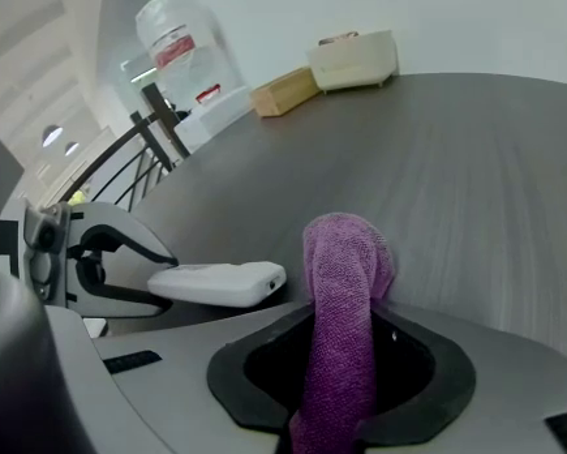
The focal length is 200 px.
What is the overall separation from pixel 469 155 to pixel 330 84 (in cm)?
43.0

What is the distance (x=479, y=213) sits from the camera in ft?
0.340

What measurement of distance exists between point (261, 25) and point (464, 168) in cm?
77.9

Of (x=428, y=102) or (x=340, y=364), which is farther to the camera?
(x=428, y=102)

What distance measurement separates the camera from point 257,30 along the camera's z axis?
0.517 meters

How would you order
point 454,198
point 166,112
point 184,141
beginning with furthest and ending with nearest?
1. point 166,112
2. point 184,141
3. point 454,198

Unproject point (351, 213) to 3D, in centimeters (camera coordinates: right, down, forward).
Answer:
(6.1, -1.2, 17.1)

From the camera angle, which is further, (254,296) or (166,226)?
(166,226)

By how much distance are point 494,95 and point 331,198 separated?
0.356m

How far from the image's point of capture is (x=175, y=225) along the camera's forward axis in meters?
0.332

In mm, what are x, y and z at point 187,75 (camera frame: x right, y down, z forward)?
(-379, -516, 588)

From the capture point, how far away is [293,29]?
0.452 metres

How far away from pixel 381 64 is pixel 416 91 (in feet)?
0.388

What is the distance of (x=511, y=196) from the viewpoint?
0.091m

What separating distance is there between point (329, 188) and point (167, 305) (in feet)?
0.703

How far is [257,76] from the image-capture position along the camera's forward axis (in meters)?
0.675

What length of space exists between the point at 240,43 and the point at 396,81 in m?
0.623

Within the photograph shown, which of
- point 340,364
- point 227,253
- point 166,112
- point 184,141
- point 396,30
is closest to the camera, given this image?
point 340,364

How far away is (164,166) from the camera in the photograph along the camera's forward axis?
2036 millimetres

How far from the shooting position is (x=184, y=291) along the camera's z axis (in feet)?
0.490

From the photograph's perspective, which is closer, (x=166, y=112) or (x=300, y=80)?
(x=300, y=80)

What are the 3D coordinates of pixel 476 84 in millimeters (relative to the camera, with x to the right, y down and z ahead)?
(369, -287, 206)

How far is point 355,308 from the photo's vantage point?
8.5cm
